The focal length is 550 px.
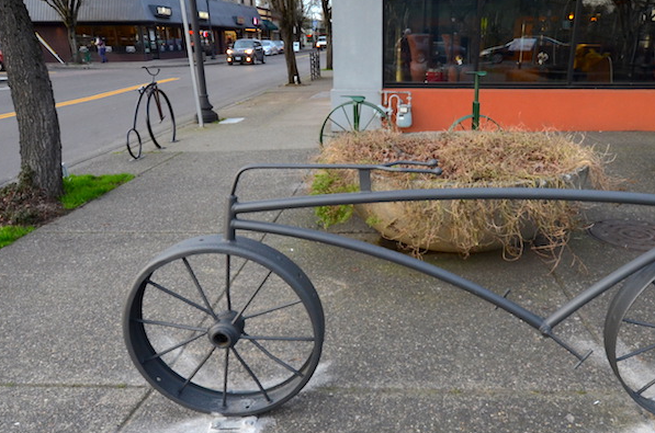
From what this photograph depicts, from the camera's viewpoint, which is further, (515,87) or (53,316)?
(515,87)

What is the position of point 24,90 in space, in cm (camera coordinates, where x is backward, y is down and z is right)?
(-551, -118, -283)

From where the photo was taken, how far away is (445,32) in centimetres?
852

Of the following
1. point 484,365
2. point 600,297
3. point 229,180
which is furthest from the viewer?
point 229,180

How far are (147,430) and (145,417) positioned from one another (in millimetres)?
99

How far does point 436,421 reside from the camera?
239 cm

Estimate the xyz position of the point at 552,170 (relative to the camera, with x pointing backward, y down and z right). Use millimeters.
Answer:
(-3785, -323, 1584)

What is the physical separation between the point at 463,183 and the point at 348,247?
5.37 feet

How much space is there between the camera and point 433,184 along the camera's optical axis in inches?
140

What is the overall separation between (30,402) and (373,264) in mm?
2271

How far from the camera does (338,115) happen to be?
8805 millimetres

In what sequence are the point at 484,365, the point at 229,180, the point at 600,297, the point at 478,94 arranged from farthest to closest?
1. the point at 478,94
2. the point at 229,180
3. the point at 600,297
4. the point at 484,365

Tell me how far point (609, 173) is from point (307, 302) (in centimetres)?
501

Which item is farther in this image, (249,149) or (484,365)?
(249,149)

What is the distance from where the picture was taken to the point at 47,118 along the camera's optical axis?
5.63m

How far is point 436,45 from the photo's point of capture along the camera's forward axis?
8.56 metres

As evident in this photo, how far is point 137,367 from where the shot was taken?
2.50m

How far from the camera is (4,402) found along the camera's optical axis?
2716mm

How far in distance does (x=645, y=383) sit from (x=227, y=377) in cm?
201

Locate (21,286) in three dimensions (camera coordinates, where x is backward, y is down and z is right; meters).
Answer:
(-4.01, 0.49, -2.10)

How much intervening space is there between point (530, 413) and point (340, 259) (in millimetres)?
2064

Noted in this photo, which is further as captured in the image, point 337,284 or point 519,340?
point 337,284

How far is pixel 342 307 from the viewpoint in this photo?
3468mm
